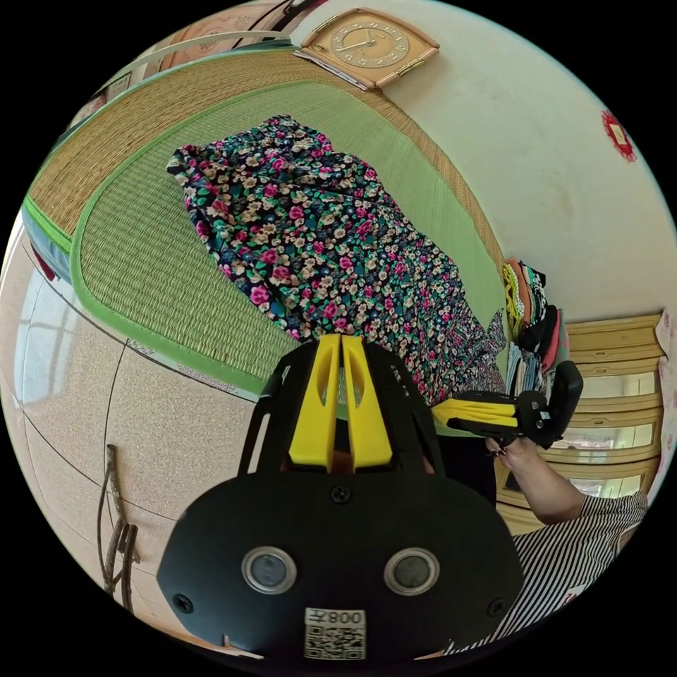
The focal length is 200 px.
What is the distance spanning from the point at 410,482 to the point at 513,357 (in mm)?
1241

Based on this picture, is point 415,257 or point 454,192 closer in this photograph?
point 415,257

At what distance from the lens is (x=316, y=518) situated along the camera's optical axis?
4.1 centimetres

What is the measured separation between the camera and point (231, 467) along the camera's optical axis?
0.802m

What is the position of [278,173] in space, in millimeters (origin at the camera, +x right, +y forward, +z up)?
(-90, 204, 240)

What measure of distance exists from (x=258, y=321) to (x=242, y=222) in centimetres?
12.3

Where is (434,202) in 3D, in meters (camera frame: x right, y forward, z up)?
(0.313, 0.527, 0.489)

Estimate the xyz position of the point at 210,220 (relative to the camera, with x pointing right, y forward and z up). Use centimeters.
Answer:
(-14.2, 15.8, 13.4)

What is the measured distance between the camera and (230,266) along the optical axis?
0.192 metres

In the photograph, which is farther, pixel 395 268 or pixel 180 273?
pixel 395 268

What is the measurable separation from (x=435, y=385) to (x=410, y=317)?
16.1 cm

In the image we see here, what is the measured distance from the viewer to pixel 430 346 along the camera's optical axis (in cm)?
40.2

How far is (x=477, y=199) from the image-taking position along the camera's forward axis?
2.892 ft

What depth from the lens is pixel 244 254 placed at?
0.194m

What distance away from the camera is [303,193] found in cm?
22.6

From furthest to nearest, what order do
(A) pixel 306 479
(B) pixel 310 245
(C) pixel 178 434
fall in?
(C) pixel 178 434 > (B) pixel 310 245 > (A) pixel 306 479

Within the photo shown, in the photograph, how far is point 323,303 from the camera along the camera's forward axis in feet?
0.877

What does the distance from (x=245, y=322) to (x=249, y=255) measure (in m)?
0.078

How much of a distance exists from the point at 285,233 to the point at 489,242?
3.997ft

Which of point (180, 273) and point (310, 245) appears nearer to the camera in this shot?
point (180, 273)

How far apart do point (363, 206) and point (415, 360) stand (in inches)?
11.48

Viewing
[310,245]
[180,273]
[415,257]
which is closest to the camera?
[180,273]

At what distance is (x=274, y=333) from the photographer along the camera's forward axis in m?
0.232
